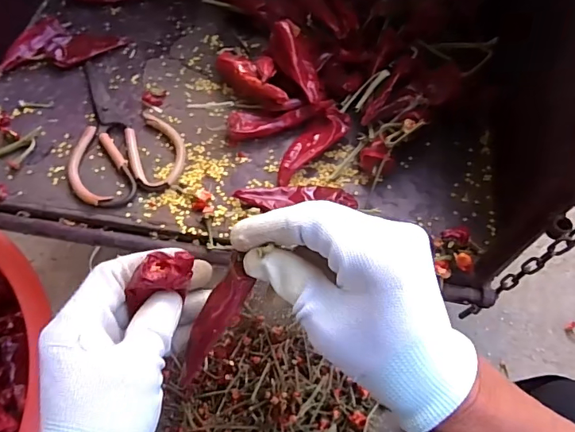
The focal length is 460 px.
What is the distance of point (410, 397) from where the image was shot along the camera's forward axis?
0.728ft

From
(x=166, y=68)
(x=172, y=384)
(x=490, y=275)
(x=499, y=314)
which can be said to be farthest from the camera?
(x=499, y=314)

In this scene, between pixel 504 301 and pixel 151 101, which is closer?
pixel 151 101

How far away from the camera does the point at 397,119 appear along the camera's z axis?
1.455 ft

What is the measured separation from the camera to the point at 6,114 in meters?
0.471

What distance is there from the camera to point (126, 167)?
0.441 m

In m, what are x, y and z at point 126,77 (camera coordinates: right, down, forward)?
(-0.177, -0.152, 0.505)

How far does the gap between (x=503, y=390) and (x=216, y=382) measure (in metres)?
0.572

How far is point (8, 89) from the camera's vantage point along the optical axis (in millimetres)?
495

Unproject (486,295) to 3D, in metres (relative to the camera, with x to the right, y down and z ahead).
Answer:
(0.171, 0.069, 0.395)

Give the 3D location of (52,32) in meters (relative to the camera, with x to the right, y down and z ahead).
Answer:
(-0.266, -0.206, 0.518)

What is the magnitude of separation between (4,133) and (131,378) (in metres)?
0.350

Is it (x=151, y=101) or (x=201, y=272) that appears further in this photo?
(x=151, y=101)

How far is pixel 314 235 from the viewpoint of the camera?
0.724 ft

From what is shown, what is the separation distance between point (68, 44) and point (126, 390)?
16.97 inches

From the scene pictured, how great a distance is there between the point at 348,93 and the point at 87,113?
27.2cm

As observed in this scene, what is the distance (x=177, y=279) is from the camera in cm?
26.5

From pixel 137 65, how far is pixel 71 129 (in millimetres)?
105

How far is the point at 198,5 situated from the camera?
0.564 metres

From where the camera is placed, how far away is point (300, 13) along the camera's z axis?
0.491m

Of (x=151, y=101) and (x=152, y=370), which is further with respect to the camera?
(x=151, y=101)

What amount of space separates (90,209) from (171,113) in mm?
131

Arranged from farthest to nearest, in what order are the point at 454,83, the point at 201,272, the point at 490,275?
the point at 454,83 → the point at 490,275 → the point at 201,272
